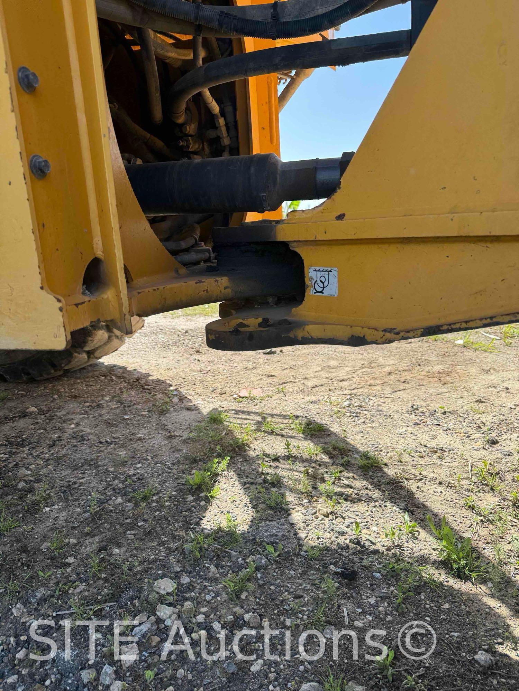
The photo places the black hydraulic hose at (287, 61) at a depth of 201 cm.
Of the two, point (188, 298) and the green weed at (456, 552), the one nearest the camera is the green weed at (456, 552).
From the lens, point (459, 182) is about 148 cm away.
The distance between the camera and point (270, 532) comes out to 165 cm.
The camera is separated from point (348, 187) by 160 cm.
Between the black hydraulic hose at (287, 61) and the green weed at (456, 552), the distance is 134 cm.
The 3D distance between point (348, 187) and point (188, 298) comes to 49 cm.
